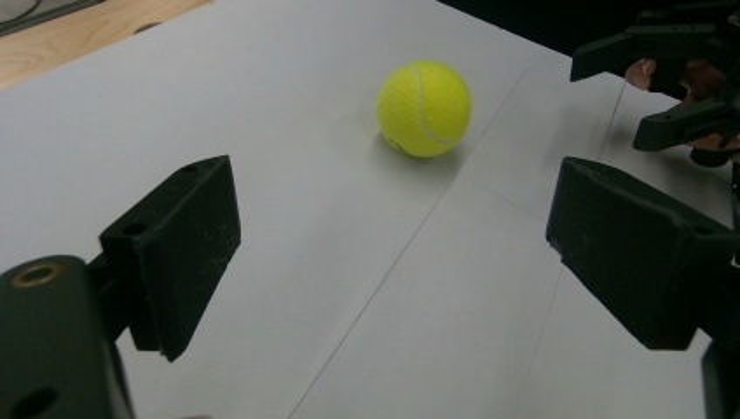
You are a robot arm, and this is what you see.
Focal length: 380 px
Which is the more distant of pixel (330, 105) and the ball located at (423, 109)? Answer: pixel (330, 105)
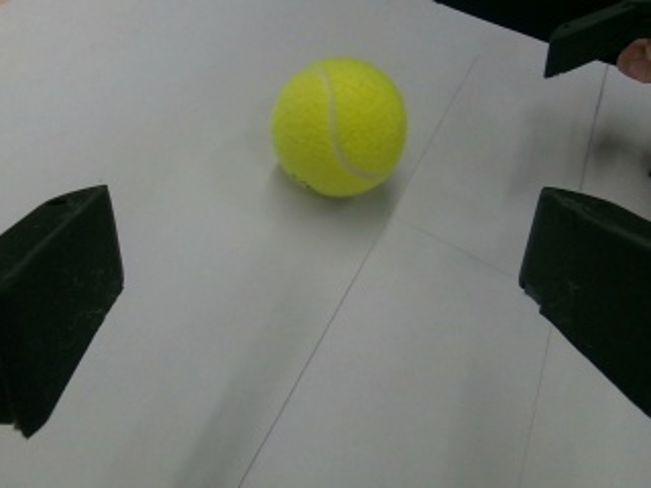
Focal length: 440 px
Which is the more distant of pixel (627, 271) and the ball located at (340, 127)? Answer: ball located at (340, 127)
